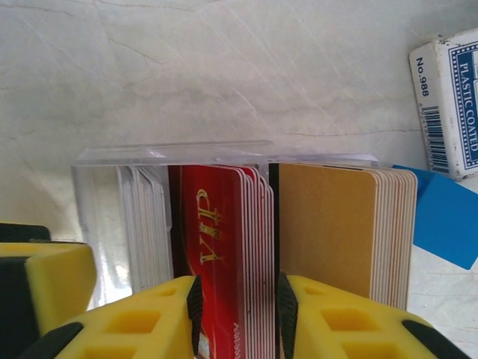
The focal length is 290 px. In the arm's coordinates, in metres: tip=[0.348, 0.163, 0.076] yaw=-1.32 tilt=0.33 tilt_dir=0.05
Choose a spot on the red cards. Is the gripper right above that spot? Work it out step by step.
Red cards: pixel (224, 254)
Where the gripper would land: (240, 291)
Offset right in the picture ~ -0.004 m
Offset up in the picture ~ 0.011 m
Picture right, in the arm's axes = (cos(yaw), sin(yaw)) = (cos(-1.32), sin(-1.32)) = (0.248, -0.969)
Picture up, in the arm's axes = (-sin(yaw), cos(yaw)) = (0.969, 0.248)
Move = offset right * picture right + offset up * picture up = -0.004 * (0.248, -0.969) + 0.011 * (0.969, 0.248) = (0.010, 0.007) m
New position = tip + move = (0.348, 0.163) + (0.010, 0.007) = (0.358, 0.170) m
Length of the move = sqrt(0.010**2 + 0.007**2) = 0.012 m
Lined up (within 0.02 m)? 0.012 < 0.02, so yes
